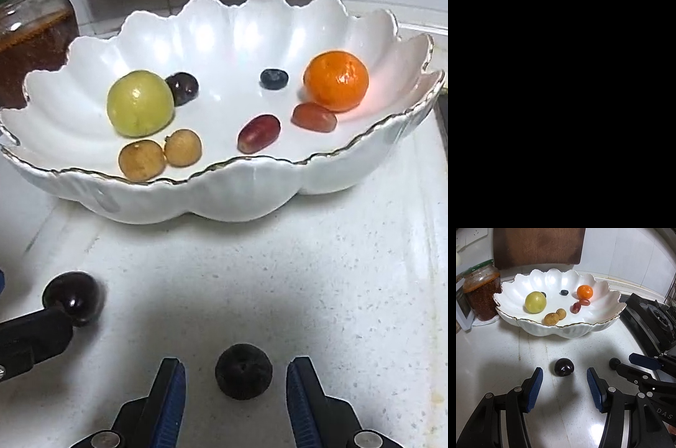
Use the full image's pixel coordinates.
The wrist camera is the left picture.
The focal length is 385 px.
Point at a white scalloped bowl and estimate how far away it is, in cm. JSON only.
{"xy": [167, 205], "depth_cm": 15.6}
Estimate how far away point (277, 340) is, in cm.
16.1
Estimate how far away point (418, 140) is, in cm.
23.2
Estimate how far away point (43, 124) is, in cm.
22.8
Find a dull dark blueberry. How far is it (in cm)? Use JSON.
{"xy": [243, 370], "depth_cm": 14.2}
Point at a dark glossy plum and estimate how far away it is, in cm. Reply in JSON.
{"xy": [71, 294], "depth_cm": 16.5}
